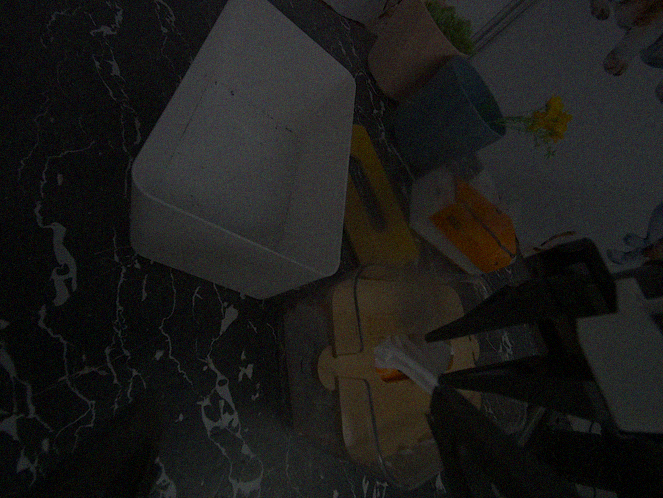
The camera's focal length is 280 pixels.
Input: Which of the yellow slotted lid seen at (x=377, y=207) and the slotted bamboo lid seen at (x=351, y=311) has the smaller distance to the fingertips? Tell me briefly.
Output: The slotted bamboo lid, it's closer.
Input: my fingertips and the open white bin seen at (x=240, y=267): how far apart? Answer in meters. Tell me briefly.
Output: I'd put it at 0.106 m.
